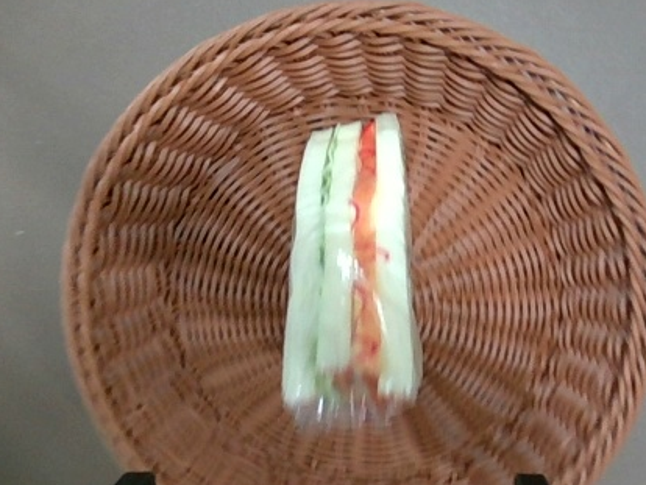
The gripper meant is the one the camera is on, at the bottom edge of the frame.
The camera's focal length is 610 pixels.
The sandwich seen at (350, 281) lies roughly 9.4 centimeters from the fingertips.
